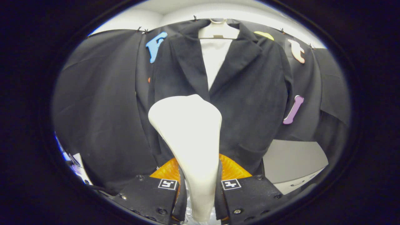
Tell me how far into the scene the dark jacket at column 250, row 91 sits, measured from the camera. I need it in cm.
19.4
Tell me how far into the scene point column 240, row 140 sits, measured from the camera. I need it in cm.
21.6
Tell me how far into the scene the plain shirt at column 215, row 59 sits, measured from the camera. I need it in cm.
20.6
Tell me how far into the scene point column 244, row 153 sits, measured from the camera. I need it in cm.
22.1
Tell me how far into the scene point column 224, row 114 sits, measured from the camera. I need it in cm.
21.5
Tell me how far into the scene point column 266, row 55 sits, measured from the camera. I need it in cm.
16.0
